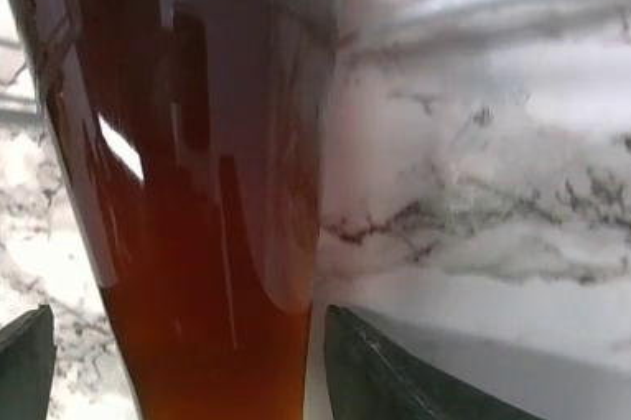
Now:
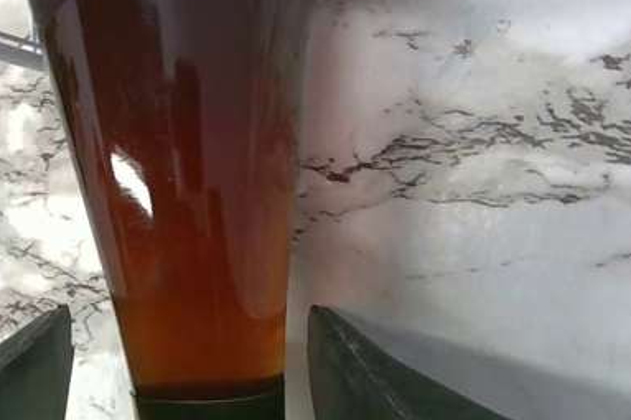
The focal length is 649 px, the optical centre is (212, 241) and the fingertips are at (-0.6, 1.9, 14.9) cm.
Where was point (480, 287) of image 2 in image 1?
[495, 358]
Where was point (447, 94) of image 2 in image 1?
[463, 163]
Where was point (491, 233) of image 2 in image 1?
[506, 307]
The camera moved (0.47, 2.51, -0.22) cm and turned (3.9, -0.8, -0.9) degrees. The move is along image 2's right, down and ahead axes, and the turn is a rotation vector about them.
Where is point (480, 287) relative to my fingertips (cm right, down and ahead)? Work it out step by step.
In image 1: (495, 358)
Lens distortion: small
Corrected for the turn = (495, 358) rotated by (-3.9, 0.8, 0.9) degrees = (508, 410)
Shift in y = 410 - 287 = 123 px
Pixels from centre = 410 - 241 = 169 px
Depth = (focal length * move down - pixels from centre * move ahead) / shift = (649 * 2.51 - 169 * (-0.22)) / 123 = (1628.99 - (-37.18)) / 123 = 1666.17 / 123 = 13.5 cm
Right of the camera = (x - centre x) * depth / focal length = (480 - 212) * 13.5 / 649 = 5.6 cm
Down from the camera = (y - centre y) * depth / focal length = (287 - 241) * 13.5 / 649 = 1.0 cm
Offset = (right, down, depth) - fingertips = (5.6, 1.0, 13.5) - (-0.6, 1.9, 14.9) = (6.2, -0.9, -1.4) cm
Between the fingers? no
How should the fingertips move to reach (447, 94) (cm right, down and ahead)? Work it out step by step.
In image 1: (463, 163)
Lens distortion: small
Corrected for the turn = (463, 163) rotated by (-3.9, 0.8, 0.9) degrees = (473, 211)
Shift in y = 211 - 94 = 117 px
Pixels from centre = 211 - 241 = -30 px
Depth = (focal length * move down - pixels from centre * move ahead) / shift = (649 * 2.51 - (-30) * (-0.22)) / 117 = (1628.99 - 6.6) / 117 = 1622.39 / 117 = 13.9 cm
Right of the camera = (x - centre x) * depth / focal length = (447 - 212) * 13.9 / 649 = 5.0 cm
Down from the camera = (y - centre y) * depth / focal length = (94 - 241) * 13.9 / 649 = -3.1 cm
Offset = (right, down, depth) - fingertips = (5.0, -3.1, 13.9) - (-0.6, 1.9, 14.9) = (5.6, -5.0, -1.0) cm
Between the fingers? no
